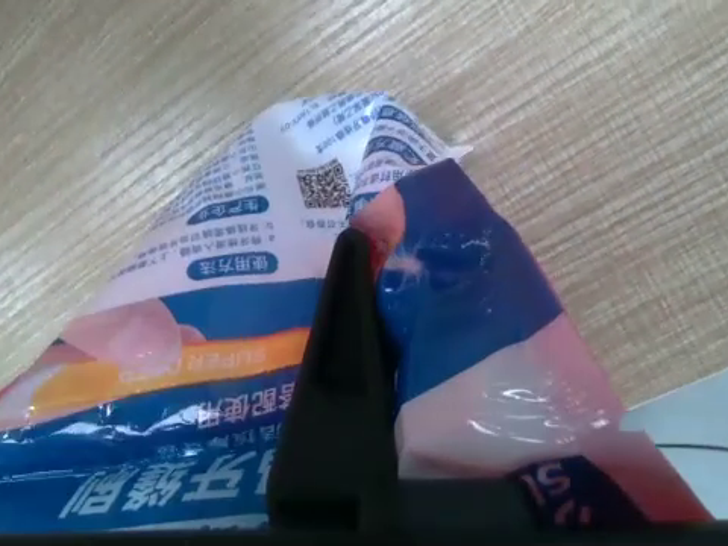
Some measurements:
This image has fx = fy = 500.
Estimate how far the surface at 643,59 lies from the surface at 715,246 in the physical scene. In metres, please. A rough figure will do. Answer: Roughly 0.06 metres.
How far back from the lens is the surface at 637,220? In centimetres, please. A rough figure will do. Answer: Roughly 15 centimetres.
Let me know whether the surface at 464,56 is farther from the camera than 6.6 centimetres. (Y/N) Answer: Y.
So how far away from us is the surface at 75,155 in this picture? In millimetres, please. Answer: Roughly 178 millimetres.
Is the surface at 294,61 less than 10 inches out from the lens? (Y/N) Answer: Y.
